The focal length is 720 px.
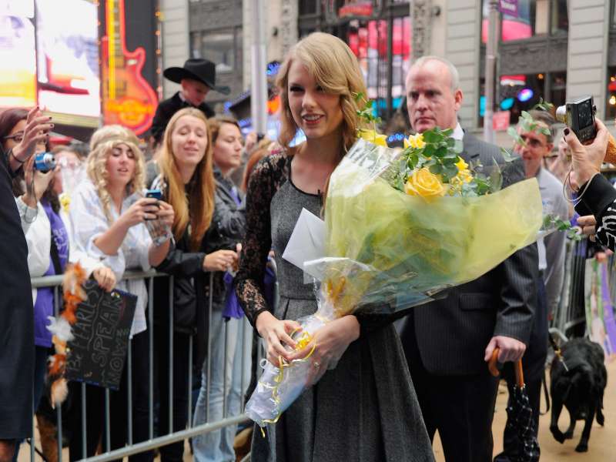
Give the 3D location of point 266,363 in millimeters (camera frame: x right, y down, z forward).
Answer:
(-133, 428, 2322)

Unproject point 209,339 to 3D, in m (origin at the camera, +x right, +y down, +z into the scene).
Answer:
(-0.62, 0.69, 4.58)

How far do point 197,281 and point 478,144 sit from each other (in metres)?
2.00

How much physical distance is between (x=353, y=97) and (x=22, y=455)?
3.93 metres

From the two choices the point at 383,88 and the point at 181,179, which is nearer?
the point at 181,179

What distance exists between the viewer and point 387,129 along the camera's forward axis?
9.20m

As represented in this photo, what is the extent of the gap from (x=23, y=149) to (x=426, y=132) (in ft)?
5.97

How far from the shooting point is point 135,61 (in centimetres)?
1819

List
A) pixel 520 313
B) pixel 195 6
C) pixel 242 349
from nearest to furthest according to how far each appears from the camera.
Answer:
pixel 520 313 → pixel 242 349 → pixel 195 6

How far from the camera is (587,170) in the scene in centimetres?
232

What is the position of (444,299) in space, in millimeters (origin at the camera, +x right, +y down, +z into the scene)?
(607, 306, 3201)

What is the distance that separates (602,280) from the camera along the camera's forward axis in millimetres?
7664

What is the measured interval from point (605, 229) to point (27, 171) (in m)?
2.55

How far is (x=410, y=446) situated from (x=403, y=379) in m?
0.23

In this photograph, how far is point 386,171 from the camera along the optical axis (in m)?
2.10

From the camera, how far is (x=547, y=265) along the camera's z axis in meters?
5.80

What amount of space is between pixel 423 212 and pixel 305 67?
28.3 inches

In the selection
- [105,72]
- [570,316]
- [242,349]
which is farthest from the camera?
[105,72]

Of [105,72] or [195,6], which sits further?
[195,6]

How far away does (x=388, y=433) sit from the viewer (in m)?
2.35

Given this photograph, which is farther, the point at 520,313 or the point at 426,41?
the point at 426,41

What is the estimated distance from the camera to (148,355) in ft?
14.1

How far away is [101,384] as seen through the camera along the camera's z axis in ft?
13.1
